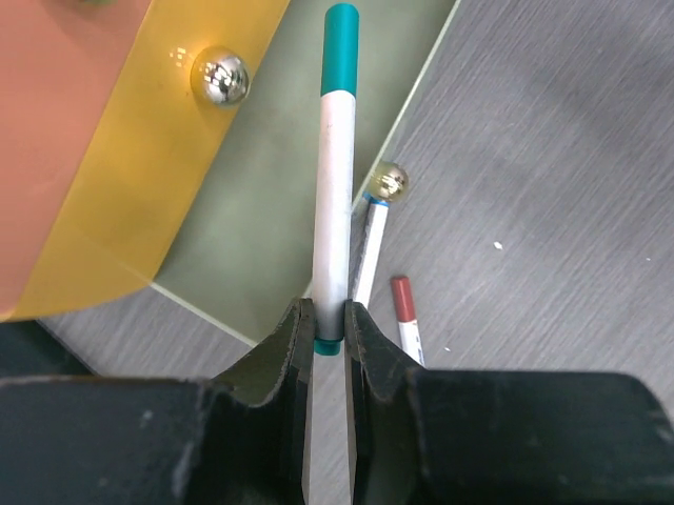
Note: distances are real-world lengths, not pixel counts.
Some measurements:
spatial distance pixel [76, 98] to pixel [215, 122]: 2.9 inches
camera range to pixel [591, 35]: 10.5 inches
which nearer pixel [76, 98] vs pixel [500, 15]: pixel [76, 98]
spatial distance pixel [266, 275] to pixel [504, 53]: 8.4 inches
pixel [20, 224] distance from viewpoint: 4.8 inches
distance between pixel [20, 224] and pixel [500, 15]: 11.5 inches
estimated depth of pixel [266, 275]: 10.2 inches
